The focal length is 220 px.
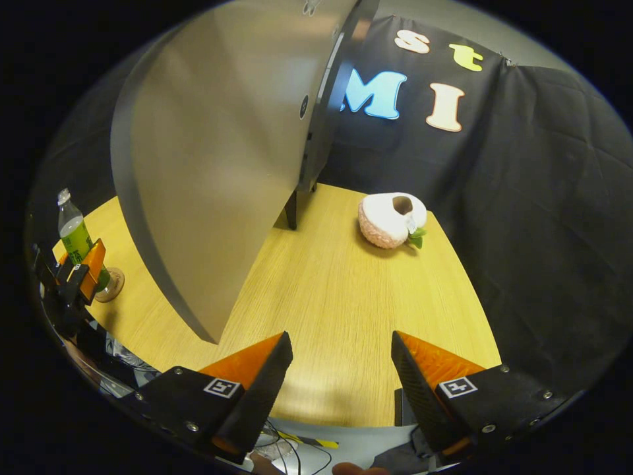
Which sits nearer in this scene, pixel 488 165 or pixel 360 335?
pixel 360 335

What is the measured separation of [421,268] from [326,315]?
0.779 feet

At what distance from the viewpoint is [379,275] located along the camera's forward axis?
1.207 ft

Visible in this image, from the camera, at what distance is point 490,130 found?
548mm

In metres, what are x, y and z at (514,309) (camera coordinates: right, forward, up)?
(0.656, 0.425, -0.278)

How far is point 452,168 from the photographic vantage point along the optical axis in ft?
2.267

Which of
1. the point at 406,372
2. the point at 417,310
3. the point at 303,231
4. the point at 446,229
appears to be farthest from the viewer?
the point at 446,229

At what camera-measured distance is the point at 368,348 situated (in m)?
0.240

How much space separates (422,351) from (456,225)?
0.853 meters

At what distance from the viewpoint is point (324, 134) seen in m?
0.387

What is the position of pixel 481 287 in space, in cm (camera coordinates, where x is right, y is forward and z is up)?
(61.3, 58.8, -21.5)

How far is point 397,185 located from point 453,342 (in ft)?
2.233

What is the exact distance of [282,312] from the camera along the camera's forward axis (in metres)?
0.282

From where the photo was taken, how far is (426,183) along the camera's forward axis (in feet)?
2.425

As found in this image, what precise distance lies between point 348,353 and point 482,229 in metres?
0.738

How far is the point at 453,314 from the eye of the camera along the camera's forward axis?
0.961 feet

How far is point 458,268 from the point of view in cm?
40.6

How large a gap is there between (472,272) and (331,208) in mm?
619

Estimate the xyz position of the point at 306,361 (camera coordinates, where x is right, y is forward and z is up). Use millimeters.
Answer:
(-17, 219, -174)

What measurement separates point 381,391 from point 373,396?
13mm

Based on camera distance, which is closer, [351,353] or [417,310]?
[351,353]

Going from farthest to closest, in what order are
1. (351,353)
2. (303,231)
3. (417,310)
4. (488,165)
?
(488,165)
(303,231)
(417,310)
(351,353)

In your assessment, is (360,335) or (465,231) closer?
(360,335)
